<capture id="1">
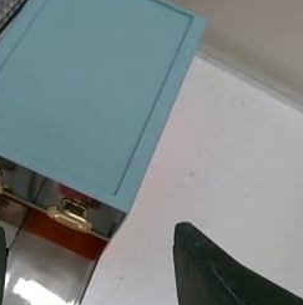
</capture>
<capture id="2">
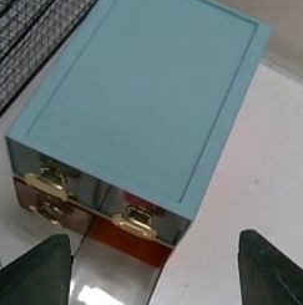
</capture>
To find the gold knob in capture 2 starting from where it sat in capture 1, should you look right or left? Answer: right
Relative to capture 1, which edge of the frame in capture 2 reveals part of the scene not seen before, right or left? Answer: left
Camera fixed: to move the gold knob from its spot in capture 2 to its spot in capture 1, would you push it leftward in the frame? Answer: yes
